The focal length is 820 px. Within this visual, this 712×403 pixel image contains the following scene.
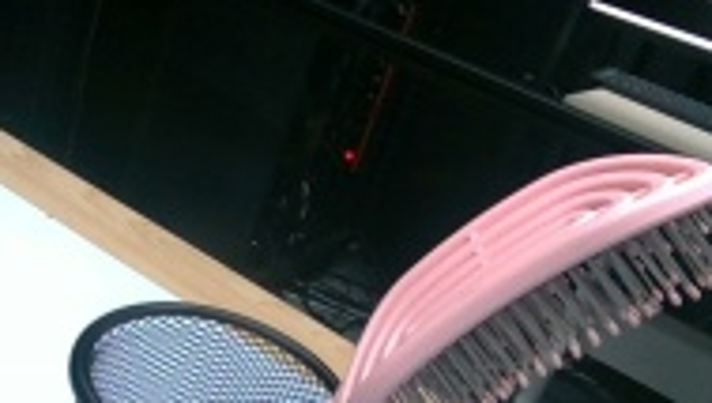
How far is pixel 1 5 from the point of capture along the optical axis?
1.416 m

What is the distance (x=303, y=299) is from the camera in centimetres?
192.5

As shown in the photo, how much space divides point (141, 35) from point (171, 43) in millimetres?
73

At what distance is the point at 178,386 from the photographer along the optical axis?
27.2cm

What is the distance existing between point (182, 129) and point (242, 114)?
139 millimetres

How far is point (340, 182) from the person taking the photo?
6.763 feet

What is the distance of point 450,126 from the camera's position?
1.904m

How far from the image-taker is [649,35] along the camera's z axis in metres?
1.552

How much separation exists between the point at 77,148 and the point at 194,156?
0.237 m

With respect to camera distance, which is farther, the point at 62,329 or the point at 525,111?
the point at 525,111

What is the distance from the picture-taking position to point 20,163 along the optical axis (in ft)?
1.985

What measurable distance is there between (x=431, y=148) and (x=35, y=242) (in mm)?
1526

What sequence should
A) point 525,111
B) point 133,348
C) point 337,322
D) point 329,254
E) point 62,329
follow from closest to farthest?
point 133,348 → point 62,329 → point 525,111 → point 337,322 → point 329,254

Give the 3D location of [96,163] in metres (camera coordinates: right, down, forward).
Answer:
(-0.526, -0.077, 1.620)

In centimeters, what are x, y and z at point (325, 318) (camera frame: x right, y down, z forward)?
(-7.3, 27.0, 187.9)

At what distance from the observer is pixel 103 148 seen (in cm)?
162.1

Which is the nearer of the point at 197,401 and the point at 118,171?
the point at 197,401

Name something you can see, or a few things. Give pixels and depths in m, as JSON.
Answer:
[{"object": "pink hairbrush", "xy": [510, 295], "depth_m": 0.197}]
